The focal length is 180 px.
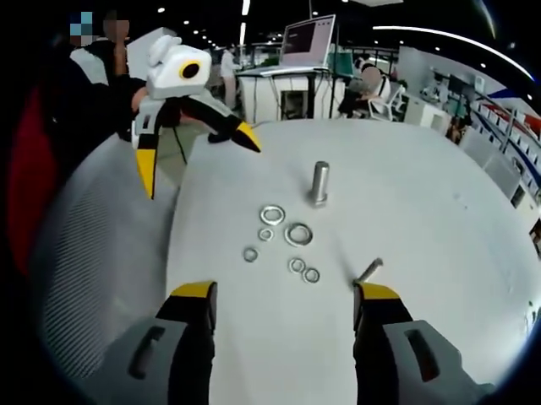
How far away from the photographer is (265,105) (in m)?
1.891

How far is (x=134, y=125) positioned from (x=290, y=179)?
0.819ft

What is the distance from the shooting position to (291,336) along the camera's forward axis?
5.46 inches

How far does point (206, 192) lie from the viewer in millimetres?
289

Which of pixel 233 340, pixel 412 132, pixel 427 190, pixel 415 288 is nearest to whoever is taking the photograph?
pixel 233 340

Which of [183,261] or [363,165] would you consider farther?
[363,165]

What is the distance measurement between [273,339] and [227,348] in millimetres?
46

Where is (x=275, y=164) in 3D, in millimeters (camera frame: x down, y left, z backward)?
(-82, 5, -343)

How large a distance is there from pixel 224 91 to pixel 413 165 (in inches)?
150.72

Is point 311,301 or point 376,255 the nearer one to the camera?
point 311,301

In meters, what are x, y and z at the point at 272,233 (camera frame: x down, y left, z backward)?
(0.035, 0.007, -0.228)

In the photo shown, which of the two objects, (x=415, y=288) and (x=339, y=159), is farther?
(x=339, y=159)

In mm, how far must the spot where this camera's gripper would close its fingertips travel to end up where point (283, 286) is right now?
58

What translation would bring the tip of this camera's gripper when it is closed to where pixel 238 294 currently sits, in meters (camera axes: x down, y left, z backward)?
(0.032, 0.046, -0.046)

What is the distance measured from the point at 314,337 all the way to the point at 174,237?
22.0 centimetres

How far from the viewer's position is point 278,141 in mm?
416

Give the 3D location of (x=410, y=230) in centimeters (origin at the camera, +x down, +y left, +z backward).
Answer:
(3.8, -20.4, -21.9)

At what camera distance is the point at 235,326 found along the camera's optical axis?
145 millimetres

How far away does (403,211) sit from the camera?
24.7 cm

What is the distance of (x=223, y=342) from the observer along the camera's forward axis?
13.2 cm

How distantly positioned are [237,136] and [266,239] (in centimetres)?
14.2

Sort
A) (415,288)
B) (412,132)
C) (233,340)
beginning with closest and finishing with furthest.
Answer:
1. (233,340)
2. (415,288)
3. (412,132)

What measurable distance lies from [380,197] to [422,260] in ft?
0.430

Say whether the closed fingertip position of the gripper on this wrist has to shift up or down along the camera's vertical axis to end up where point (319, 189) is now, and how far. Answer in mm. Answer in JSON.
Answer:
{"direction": "up", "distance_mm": 85}

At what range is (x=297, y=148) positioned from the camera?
1.275 feet

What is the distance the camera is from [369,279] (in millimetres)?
174

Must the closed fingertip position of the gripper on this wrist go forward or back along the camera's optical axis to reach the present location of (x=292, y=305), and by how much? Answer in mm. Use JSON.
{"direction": "forward", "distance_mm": 37}
